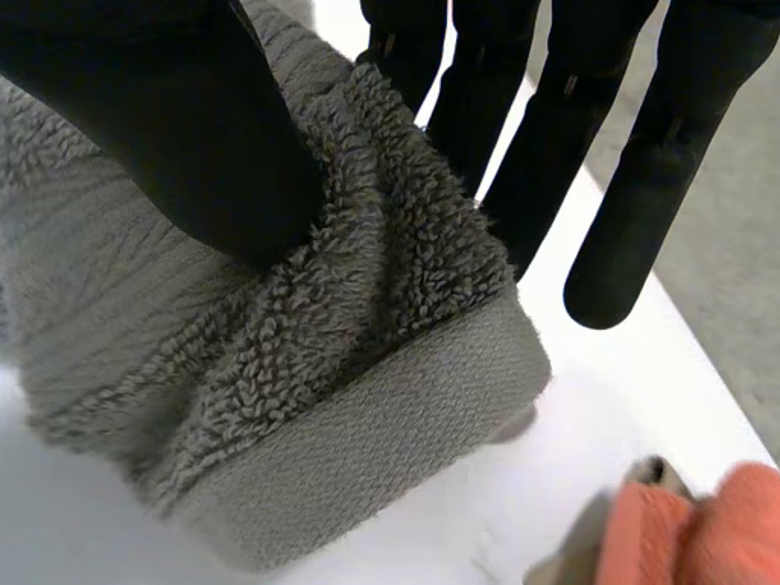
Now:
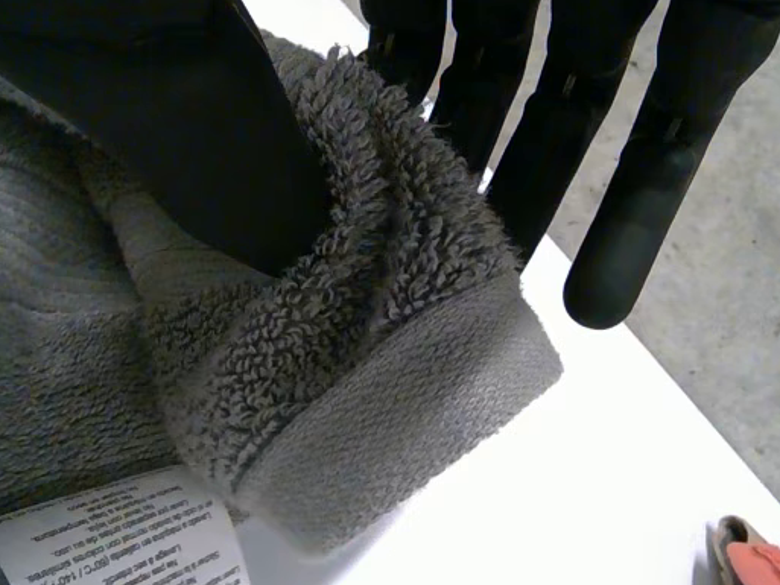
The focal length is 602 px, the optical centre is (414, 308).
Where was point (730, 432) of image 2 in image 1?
[732, 374]
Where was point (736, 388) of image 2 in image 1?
[746, 330]
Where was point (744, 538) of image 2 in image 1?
[659, 478]
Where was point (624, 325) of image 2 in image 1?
hidden
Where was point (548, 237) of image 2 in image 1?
hidden
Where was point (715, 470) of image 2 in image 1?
[687, 409]
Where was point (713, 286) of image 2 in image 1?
[740, 217]
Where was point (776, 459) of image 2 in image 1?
[775, 409]
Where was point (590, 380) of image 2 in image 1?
[551, 300]
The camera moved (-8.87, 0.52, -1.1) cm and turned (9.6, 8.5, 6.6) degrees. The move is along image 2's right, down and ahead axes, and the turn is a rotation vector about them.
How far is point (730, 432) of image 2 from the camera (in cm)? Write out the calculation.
Same point in image 1: (732, 374)
Lens distortion: small
Corrected for the turn = (732, 374) rotated by (-9.6, -8.5, -6.6) degrees = (643, 440)
Shift in x = 643 − 730 = -87 px
Pixels from centre = 643 − 414 = 229 px
Depth = (focal length × move right − pixels from centre × move ahead) ÷ shift = (602 × (-8.87) − 229 × (-1.1)) ÷ (-87) = (-5339.74 − (-251.9)) ÷ (-87) = -5087.84 ÷ (-87) = 58.5 cm
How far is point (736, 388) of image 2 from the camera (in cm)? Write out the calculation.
Same point in image 1: (746, 330)
Lens distortion: small
Corrected for the turn = (746, 330) rotated by (-9.6, -8.5, -6.6) degrees = (647, 396)
Shift in x = 647 − 736 = -89 px
Pixels from centre = 647 − 414 = 233 px
Depth = (focal length × move right − pixels from centre × move ahead) ÷ shift = (602 × (-8.87) − 233 × (-1.1)) ÷ (-89) = (-5339.74 − (-256.3)) ÷ (-89) = -5083.44 ÷ (-89) = 57.1 cm
